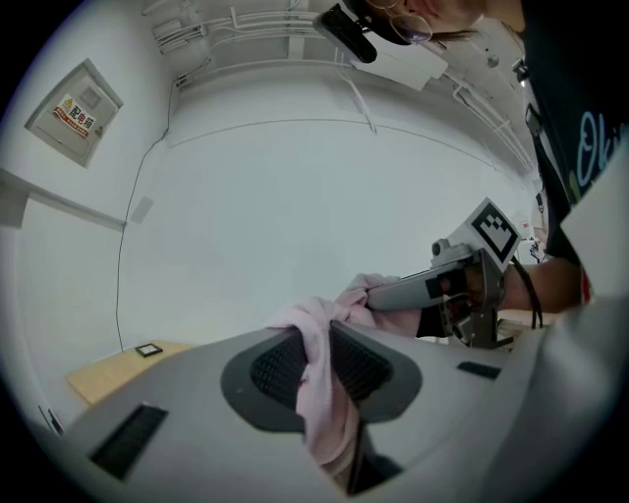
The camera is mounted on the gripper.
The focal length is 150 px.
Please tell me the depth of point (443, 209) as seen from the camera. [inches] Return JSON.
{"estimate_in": 35.4}

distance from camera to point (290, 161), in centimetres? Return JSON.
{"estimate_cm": 80.2}

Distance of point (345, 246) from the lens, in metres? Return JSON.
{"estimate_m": 0.761}

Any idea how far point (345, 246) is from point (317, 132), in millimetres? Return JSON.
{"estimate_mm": 812}

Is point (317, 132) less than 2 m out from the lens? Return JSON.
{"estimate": true}

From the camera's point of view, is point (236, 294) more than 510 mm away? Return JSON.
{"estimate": true}

